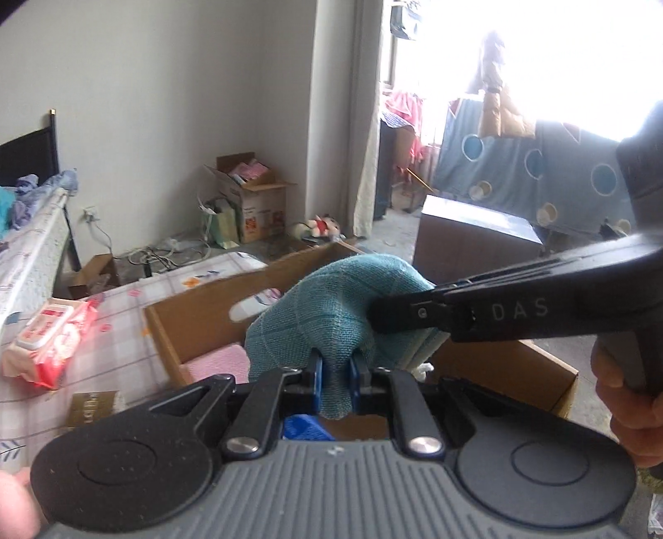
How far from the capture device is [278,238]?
1.84 m

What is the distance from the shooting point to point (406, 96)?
231.0 cm

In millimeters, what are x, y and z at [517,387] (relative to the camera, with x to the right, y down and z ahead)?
(211, 122, 300)

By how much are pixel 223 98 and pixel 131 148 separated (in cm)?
64.7

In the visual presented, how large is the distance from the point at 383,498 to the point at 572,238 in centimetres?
229.9

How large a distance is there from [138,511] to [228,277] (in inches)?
13.42

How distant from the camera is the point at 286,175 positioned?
174.1cm

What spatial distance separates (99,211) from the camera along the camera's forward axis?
1414mm

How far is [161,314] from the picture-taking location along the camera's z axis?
0.30 m

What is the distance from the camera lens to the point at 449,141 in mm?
2201

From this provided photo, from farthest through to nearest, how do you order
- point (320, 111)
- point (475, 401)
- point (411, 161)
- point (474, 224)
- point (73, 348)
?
point (411, 161) → point (320, 111) → point (474, 224) → point (73, 348) → point (475, 401)

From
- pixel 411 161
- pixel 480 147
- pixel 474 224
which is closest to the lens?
pixel 474 224

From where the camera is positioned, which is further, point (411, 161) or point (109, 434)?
point (411, 161)

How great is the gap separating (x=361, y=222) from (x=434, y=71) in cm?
160.5

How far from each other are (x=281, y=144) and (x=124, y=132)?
965 millimetres

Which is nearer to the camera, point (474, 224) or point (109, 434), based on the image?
point (109, 434)

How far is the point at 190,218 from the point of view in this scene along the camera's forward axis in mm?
1834

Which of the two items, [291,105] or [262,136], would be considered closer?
[291,105]

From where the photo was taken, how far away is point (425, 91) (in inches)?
88.05

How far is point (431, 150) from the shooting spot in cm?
243.1

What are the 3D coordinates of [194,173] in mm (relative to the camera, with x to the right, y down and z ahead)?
(-895, -690, 1728)

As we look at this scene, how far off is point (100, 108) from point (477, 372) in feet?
6.62

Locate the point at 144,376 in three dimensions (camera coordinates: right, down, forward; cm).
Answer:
(-25.6, 12.5, 34.3)
